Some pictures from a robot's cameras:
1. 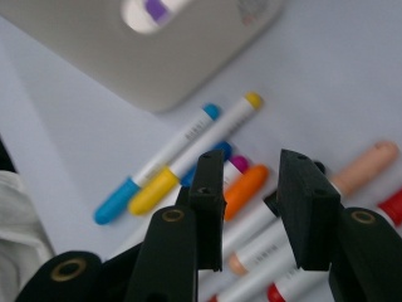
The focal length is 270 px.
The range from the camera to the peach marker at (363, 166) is 16.7cm.
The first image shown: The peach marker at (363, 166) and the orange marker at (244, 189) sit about 8.0cm from each other.
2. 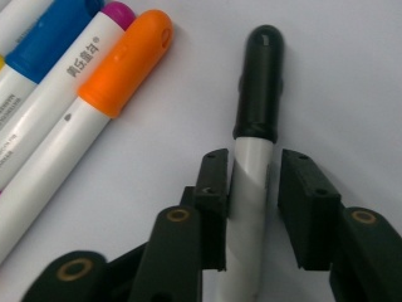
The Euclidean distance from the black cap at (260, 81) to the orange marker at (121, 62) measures 5.5cm.
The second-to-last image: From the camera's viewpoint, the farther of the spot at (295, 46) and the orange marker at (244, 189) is the spot at (295, 46).
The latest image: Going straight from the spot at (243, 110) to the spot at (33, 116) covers 8.1cm.
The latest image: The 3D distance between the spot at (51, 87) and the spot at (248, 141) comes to 8.0cm.
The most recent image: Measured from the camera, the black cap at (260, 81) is 10.5cm away.
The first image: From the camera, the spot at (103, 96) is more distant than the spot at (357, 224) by 22.0cm.
